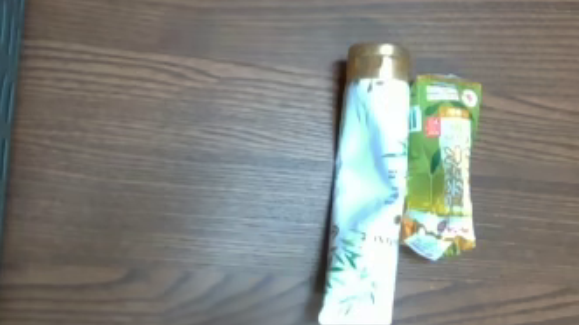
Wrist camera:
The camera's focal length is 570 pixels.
Of pixel column 378, row 147 and pixel column 515, row 138, the one with the larger depth is pixel column 515, row 138.
The range from the camera to pixel column 432, row 214 is 41.0 cm.
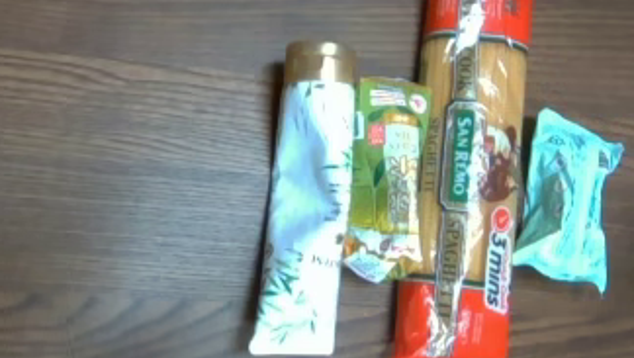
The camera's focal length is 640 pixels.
Of pixel column 110, row 167 and pixel column 564, row 161, the one with the larger depth is pixel column 564, row 161.
The range from the camera to pixel column 89, row 75 is 42.9 cm.
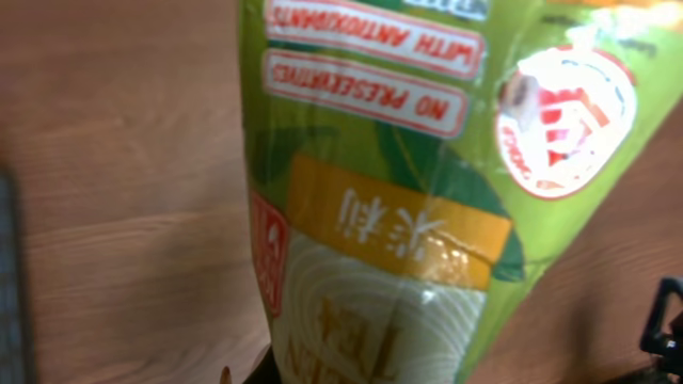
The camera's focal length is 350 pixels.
Of pixel column 619, row 277 and pixel column 25, row 222, the one with the larger depth is pixel column 619, row 277.
The range from the camera to pixel column 47, row 128 is 39.8 cm.
